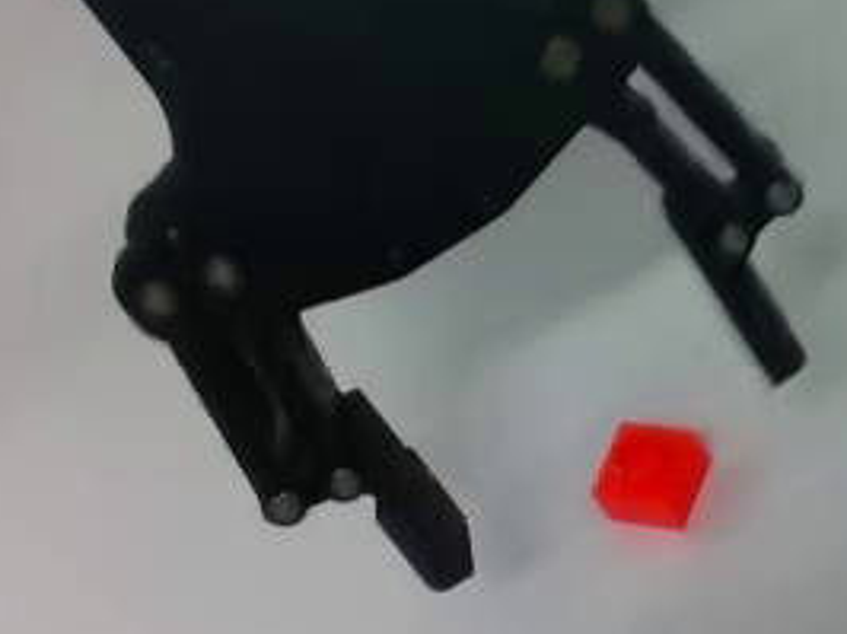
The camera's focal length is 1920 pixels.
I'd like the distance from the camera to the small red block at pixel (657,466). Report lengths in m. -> 0.342 meters.
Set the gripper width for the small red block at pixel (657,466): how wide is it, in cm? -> 1.8 centimeters.
